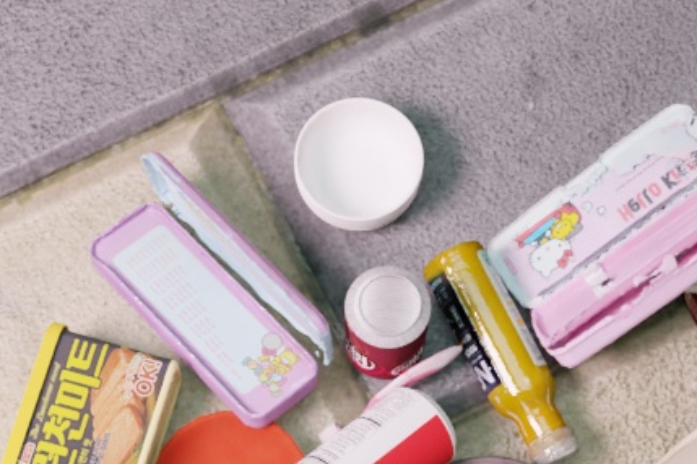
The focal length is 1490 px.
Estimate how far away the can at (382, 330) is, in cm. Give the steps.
Opposite edges: (385, 265), (385, 382)
Physical size ≈ 9.0 cm
Apparent size = 382 - 265 = 117 px
Distance = focal length × physical size / apparent size = 1490 × 9.0 / 117 = 114.6 cm
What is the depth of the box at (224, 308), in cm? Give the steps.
Opposite edges: (127, 216), (306, 395)
Physical size ≈ 19.4 cm
Apparent size = √((306 - 127)² + (395 - 216)²) = 253 px
Distance = focal length × physical size / apparent size = 1490 × 19.4 / 253 = 114.3 cm
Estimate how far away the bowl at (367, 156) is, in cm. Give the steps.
Opposite edges: (359, 97), (359, 231)
Physical size ≈ 10.9 cm
Apparent size = 231 - 97 = 134 px
Distance = focal length × physical size / apparent size = 1490 × 10.9 / 134 = 121.2 cm
